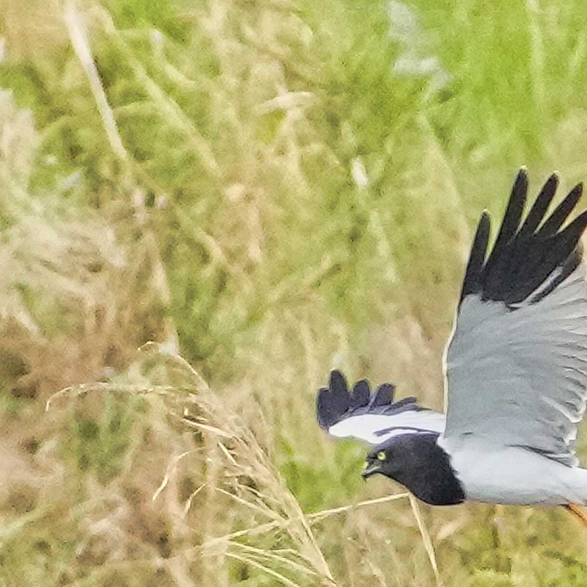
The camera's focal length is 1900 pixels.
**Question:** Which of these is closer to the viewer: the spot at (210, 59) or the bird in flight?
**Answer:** bird in flight

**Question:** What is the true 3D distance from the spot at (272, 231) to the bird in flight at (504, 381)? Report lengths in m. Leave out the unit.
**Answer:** 0.54

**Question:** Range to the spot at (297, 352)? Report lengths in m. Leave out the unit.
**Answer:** 2.73

